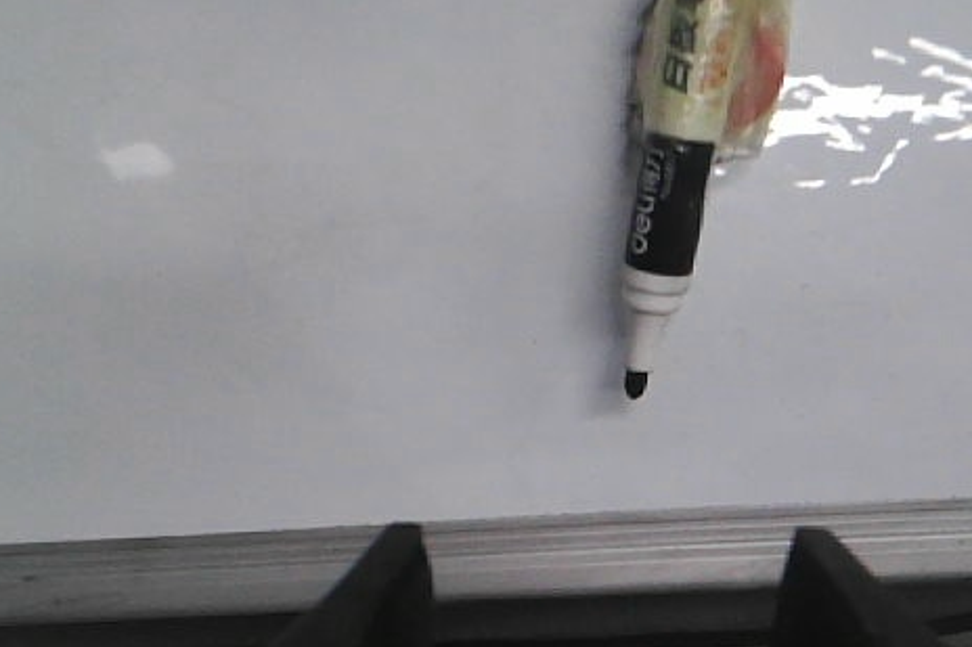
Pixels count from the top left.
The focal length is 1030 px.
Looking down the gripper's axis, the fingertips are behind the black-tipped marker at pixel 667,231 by 98mm.
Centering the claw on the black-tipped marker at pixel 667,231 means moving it 14mm to the right and 14mm up.
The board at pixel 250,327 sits 141mm from the gripper's fingertips.
